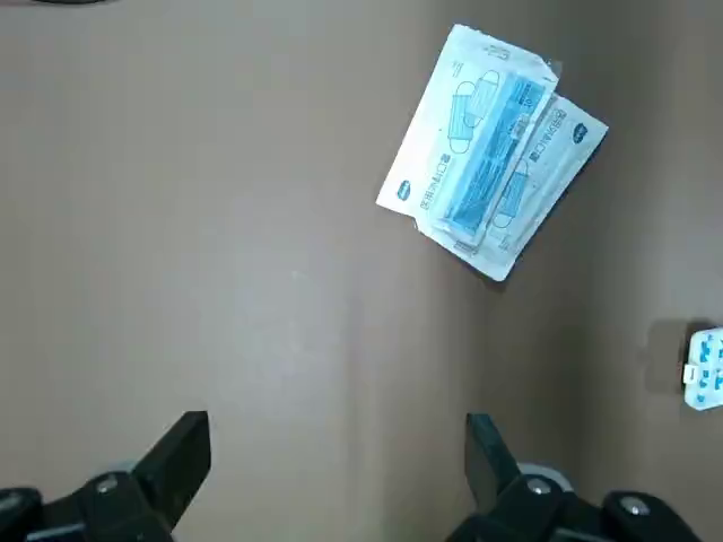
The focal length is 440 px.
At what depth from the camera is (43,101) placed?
1.910 feet

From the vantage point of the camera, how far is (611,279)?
60.7 centimetres

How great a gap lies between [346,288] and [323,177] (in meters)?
0.155

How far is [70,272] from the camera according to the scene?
621mm

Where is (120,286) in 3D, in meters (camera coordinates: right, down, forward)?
(-0.348, 0.013, 0.623)

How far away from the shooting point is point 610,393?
63.6 centimetres

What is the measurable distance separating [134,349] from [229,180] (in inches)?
11.29

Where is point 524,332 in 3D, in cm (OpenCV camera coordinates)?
(23.0, 7.9, 62.3)

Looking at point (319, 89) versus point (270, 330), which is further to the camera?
point (270, 330)

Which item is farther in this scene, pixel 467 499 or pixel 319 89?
pixel 467 499

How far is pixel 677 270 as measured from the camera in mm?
603

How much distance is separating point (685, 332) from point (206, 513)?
30.16 inches

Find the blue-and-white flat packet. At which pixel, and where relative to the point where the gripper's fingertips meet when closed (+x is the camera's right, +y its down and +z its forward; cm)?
(488,168), offset (17.0, -19.1, 41.0)

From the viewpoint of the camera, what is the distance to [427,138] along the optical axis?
1.881 feet

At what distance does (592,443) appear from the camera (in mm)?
650

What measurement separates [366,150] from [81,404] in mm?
565

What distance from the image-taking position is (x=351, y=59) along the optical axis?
0.566 metres

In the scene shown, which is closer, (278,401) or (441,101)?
(441,101)
